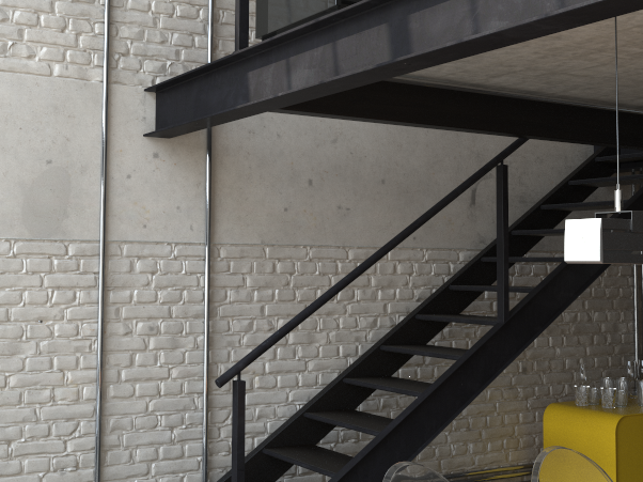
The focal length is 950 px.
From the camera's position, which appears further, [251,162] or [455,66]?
[251,162]

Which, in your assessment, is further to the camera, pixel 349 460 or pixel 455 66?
pixel 349 460

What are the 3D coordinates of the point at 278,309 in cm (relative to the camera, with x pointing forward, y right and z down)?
(513, -24, 37)

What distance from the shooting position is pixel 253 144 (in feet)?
16.6

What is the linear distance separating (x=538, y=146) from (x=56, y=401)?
11.4 ft

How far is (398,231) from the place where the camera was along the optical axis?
558 cm

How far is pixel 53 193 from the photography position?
4447 millimetres

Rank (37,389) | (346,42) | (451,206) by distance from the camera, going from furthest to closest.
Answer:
(451,206), (37,389), (346,42)

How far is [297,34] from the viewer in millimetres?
3559

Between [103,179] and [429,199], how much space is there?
6.79ft

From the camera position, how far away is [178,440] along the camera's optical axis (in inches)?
189

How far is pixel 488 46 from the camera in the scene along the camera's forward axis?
2778 millimetres

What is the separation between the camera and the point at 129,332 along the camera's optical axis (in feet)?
15.3

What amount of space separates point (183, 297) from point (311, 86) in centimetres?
179

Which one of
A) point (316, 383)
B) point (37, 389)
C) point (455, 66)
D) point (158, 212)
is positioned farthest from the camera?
point (316, 383)

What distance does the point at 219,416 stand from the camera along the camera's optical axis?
16.1 ft

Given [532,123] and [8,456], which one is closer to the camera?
[8,456]

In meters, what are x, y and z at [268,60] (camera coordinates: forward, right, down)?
(3.79, -0.21, -0.73)

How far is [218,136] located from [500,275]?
161cm

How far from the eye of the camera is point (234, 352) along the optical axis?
4972mm

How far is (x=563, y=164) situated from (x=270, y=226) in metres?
2.28

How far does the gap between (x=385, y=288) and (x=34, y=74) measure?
7.62 ft

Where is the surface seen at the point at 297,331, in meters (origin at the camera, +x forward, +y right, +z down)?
(5.20, -0.13, 0.50)
